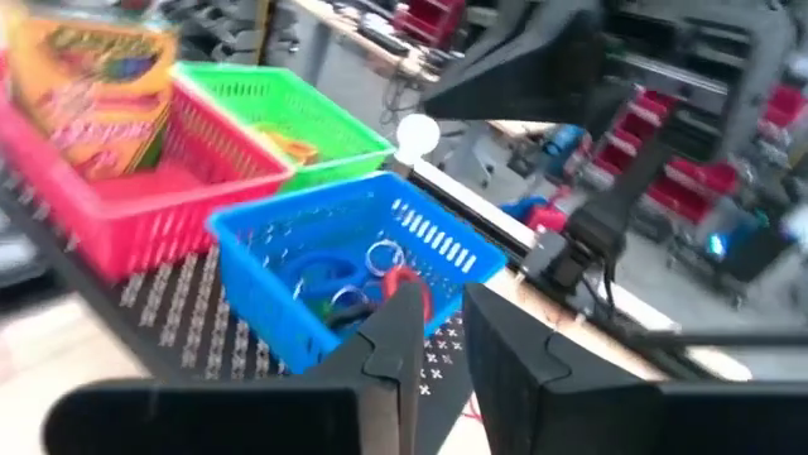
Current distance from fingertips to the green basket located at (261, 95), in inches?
13.7
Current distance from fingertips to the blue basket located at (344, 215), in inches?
7.3
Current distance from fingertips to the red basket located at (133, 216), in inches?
6.0
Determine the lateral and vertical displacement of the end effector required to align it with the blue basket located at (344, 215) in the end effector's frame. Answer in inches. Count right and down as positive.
-2.2, 1.2
